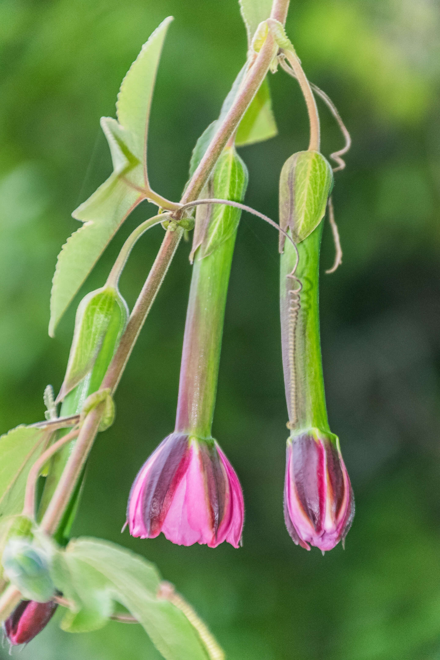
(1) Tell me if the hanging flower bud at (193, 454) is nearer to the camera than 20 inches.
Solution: Yes.
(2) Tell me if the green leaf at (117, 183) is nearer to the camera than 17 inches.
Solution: Yes.
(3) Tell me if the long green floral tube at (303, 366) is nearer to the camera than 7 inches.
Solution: No.
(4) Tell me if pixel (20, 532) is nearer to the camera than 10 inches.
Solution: Yes.
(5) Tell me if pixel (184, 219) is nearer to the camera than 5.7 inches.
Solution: No.
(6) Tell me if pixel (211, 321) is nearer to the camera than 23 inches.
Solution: Yes.
